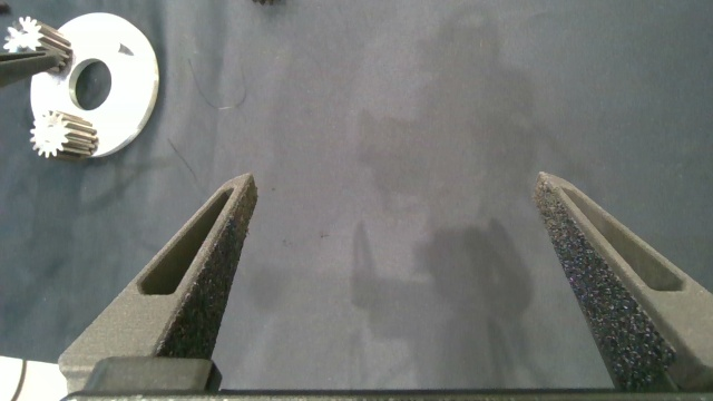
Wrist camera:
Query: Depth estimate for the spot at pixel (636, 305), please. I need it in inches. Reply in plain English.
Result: Looks like 2.9 inches.
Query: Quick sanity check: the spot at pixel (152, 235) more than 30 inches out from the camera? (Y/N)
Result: N
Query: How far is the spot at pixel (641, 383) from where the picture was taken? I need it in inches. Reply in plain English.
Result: That's 2.9 inches.
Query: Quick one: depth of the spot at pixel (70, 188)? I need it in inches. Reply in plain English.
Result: The depth is 13.6 inches.
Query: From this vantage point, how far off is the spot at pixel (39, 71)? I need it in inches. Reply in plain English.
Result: Roughly 12.7 inches from the viewpoint.
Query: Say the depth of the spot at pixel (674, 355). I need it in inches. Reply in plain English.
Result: About 2.6 inches.
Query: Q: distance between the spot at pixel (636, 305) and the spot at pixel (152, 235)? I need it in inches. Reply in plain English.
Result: Around 13.7 inches.
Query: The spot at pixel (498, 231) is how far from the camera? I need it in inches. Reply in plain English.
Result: Roughly 10.3 inches.
